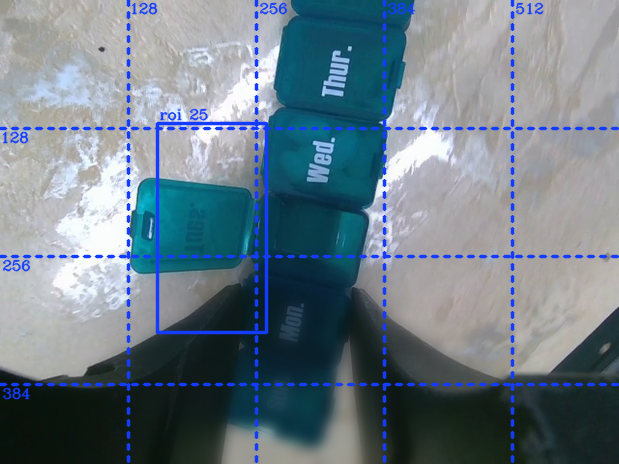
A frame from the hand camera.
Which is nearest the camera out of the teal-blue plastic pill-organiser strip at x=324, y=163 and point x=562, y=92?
The teal-blue plastic pill-organiser strip at x=324, y=163.
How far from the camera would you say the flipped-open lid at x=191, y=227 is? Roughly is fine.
13 cm.
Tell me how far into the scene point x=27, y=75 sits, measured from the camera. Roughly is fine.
13 cm.
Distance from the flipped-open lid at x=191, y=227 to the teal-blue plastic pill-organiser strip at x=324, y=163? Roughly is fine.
5 cm.
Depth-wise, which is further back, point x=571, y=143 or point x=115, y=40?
Point x=571, y=143.
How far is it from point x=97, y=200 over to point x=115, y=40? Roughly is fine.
6 cm.
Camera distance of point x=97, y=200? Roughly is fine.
14 cm.
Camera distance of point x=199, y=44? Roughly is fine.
14 cm.
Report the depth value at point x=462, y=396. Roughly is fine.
4 cm.
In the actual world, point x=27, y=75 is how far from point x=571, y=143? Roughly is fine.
22 cm.
